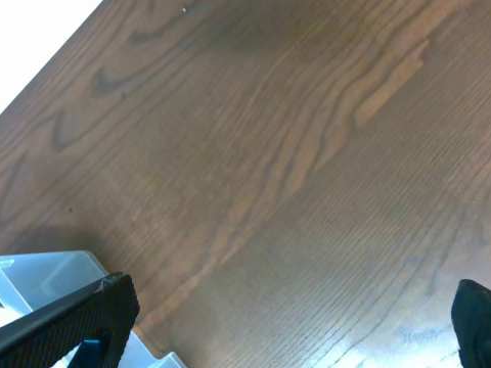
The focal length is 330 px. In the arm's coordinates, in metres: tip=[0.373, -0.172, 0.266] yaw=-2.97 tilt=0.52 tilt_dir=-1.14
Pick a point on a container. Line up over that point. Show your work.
Container: at (16, 282)
Where the gripper would land: (327, 233)
Gap right in the picture ≈ -0.285 m
Gap up in the picture ≈ -0.044 m
Picture right, in the arm's axes = (cos(yaw), sin(yaw)) = (cos(-2.97), sin(-2.97)) = (-0.985, -0.171)
Picture up, in the arm's axes = (-sin(yaw), cos(yaw)) = (0.171, -0.985)
Move = gap right · picture right + gap up · picture up = -0.285 · (-0.985, -0.171) + (-0.044) · (0.171, -0.985) = (0.273, 0.092) m
New position = tip + move = (0.373, -0.172) + (0.273, 0.092) = (0.646, -0.080) m
Length of the move = √(0.273² + 0.092²) = 0.288 m
Lined up to begin with (within 0.02 m)? 0.288 ≥ 0.02, so no
